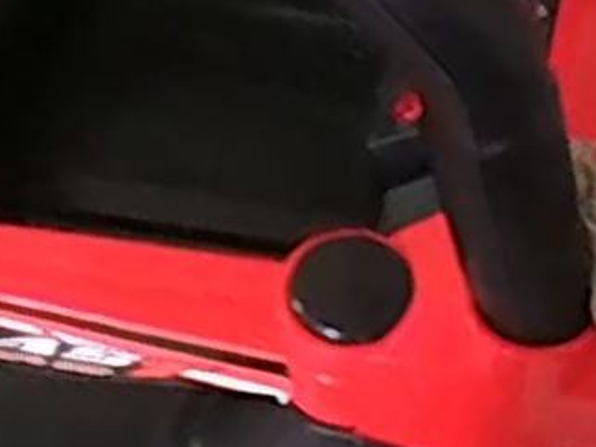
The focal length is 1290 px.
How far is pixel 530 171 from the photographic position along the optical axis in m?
0.368

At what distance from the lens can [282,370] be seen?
0.459 metres

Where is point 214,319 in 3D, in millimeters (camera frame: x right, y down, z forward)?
(-29, 33, 459)

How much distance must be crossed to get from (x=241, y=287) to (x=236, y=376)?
32 mm

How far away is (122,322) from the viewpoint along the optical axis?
46.3 cm

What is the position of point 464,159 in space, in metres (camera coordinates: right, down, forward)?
(0.046, -0.018, 0.357)

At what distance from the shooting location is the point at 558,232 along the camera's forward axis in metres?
0.390

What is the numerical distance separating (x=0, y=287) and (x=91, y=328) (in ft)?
0.116

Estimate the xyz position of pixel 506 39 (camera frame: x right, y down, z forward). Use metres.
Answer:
(0.056, -0.049, 0.340)

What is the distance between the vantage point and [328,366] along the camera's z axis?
448mm

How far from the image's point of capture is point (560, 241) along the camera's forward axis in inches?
15.49

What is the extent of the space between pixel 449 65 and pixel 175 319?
168 mm

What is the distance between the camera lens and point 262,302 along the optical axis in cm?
46.2

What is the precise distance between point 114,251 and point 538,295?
0.162 meters

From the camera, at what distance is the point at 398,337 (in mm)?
439

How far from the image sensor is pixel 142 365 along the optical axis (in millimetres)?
480
